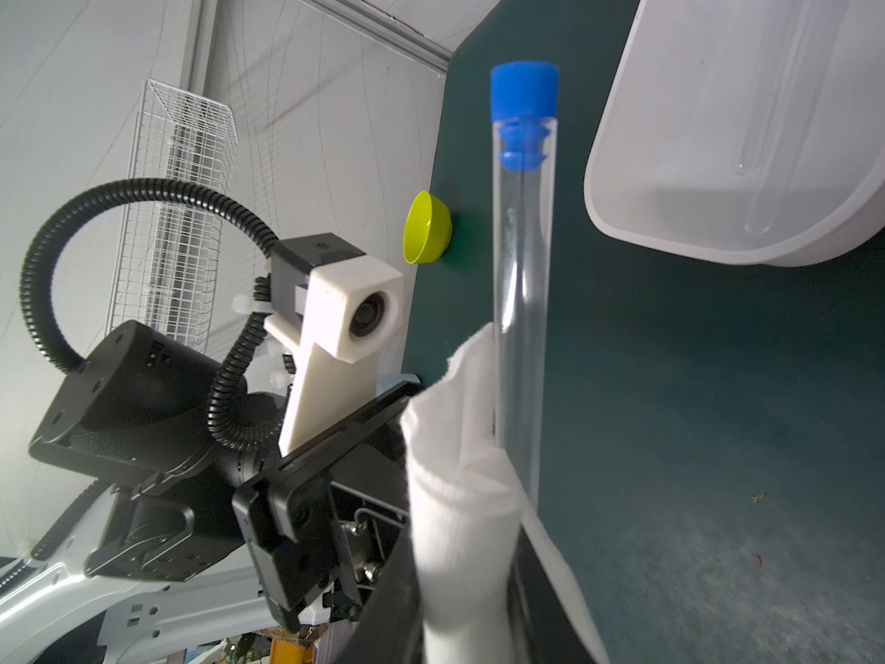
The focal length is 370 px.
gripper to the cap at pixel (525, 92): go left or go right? right
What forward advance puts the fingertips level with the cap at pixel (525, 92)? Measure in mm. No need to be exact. 22 mm
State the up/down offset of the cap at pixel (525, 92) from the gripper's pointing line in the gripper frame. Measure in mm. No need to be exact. up 93 mm
